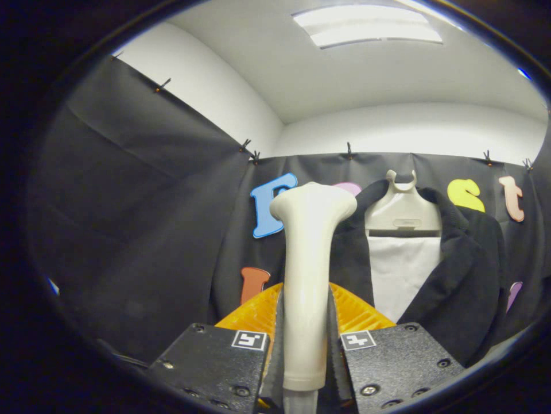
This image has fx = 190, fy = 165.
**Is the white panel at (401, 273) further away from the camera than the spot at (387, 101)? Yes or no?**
no

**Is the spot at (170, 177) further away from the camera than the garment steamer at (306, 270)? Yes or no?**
yes

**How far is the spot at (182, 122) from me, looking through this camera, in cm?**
about 75.9 centimeters

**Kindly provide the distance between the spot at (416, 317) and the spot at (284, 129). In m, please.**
about 2.313 meters

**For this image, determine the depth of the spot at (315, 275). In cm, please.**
about 11.7 centimeters

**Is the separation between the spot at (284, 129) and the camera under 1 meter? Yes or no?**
no

